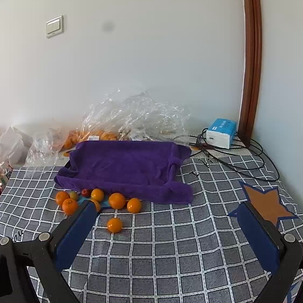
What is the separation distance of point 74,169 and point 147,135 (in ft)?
0.893

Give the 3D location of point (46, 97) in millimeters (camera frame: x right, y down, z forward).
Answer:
(-485, -245, 621)

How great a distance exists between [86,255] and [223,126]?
1.909ft

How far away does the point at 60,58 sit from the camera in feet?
1.760

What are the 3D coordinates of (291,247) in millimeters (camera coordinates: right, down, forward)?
(65, 46, 47)

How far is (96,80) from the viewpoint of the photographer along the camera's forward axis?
59.6 cm

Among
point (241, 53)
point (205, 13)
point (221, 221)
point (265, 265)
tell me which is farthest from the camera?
point (241, 53)

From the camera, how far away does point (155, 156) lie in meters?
0.523

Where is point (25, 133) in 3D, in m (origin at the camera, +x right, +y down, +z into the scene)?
(-0.693, -0.097, 0.710)

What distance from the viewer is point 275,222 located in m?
0.268

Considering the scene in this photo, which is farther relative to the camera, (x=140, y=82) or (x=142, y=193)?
(x=140, y=82)

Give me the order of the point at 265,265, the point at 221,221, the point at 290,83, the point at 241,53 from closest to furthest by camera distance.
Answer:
the point at 265,265 → the point at 221,221 → the point at 290,83 → the point at 241,53

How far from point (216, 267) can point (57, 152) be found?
0.575 m

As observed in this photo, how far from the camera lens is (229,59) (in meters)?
0.539

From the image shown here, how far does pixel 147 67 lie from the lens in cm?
57.5

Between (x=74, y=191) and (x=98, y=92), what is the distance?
40.2cm

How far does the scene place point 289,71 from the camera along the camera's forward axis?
13.25 inches

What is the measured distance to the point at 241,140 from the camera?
616 mm

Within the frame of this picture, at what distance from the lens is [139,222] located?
0.333 m

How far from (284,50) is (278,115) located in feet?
0.768

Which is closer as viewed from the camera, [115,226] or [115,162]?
[115,226]

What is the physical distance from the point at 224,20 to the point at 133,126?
57.1 cm
